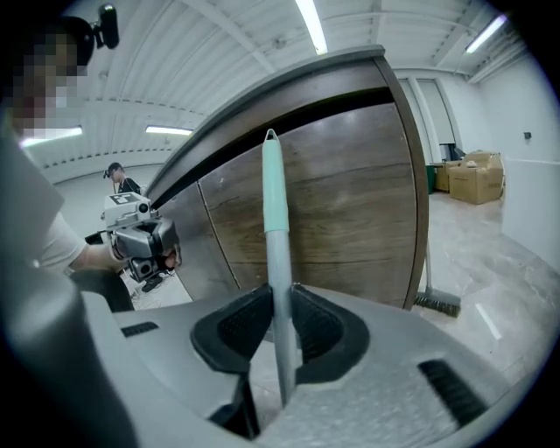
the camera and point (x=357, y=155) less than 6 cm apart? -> Nope.
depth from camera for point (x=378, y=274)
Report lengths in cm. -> 17.7
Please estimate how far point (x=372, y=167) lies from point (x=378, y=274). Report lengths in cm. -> 16.2
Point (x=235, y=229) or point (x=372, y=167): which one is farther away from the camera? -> point (x=235, y=229)
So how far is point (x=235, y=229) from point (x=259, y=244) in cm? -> 5.8
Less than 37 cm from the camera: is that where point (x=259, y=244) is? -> Yep.
